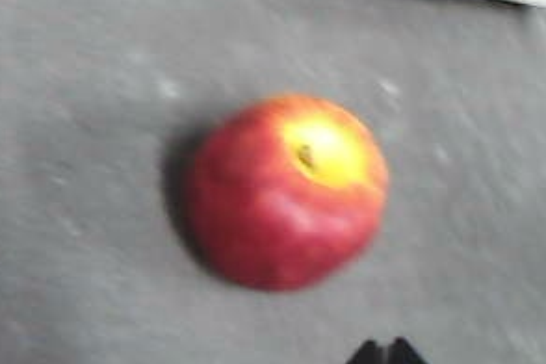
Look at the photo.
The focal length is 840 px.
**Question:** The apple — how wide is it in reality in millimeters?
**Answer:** About 78 mm.

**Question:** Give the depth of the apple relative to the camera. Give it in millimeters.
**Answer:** I'd estimate 295 mm.

